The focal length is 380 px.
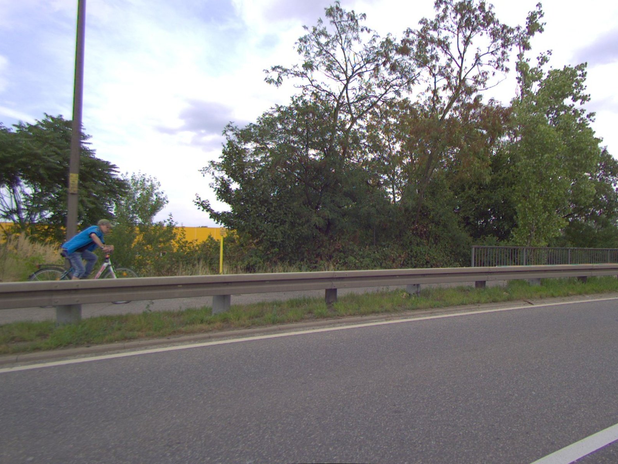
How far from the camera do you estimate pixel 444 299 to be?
758 cm

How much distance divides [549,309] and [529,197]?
7.97 meters

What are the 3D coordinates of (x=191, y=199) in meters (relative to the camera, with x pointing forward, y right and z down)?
(10.31, -3.10, -0.82)

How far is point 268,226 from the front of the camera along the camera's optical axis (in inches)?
416

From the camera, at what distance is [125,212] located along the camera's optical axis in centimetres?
2199

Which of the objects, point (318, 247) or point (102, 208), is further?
point (102, 208)

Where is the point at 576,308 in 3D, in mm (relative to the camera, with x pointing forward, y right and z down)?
(7576, 5578, 1528)

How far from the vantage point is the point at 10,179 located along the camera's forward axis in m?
12.3

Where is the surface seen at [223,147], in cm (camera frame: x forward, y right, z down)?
(1078, -236, -224)

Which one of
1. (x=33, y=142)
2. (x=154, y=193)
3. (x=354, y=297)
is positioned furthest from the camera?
(x=154, y=193)

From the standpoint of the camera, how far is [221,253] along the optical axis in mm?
10998

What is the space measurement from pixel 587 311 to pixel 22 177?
1617cm

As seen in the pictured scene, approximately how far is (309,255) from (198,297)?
6.26 m

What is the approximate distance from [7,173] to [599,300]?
18.6 m

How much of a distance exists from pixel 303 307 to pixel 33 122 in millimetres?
12237

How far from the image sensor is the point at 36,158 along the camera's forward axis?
39.6 ft

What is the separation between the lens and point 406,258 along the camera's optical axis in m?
13.1

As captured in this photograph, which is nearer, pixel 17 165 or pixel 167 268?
pixel 167 268

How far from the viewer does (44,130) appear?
533 inches

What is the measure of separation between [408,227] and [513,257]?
17.4 feet

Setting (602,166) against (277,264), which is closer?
(277,264)

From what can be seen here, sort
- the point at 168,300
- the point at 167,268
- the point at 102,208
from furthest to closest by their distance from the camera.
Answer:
the point at 102,208 > the point at 167,268 > the point at 168,300

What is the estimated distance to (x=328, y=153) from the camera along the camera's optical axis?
12.4m
